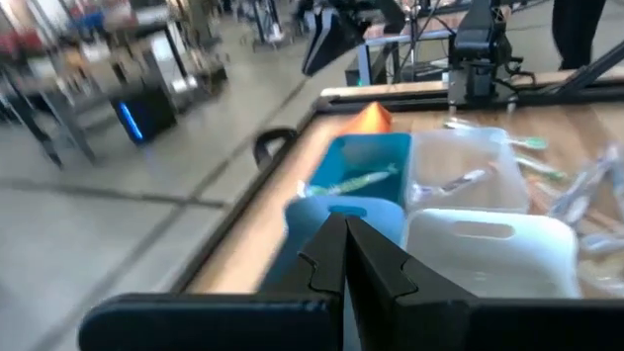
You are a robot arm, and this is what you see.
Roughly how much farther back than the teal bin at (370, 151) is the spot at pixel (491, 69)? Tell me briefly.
Roughly 0.08 metres.
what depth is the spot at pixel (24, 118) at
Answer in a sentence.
The camera is 3.04 metres from the spot at pixel (24, 118).
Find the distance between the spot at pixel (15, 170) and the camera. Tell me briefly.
Maybe 3.33 metres.
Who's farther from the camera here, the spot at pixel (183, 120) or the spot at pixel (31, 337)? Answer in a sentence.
The spot at pixel (183, 120) lies farther out.
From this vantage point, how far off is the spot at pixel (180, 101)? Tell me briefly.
Approximately 4.05 metres.
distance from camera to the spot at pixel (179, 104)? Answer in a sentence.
I'd say 4.00 metres.
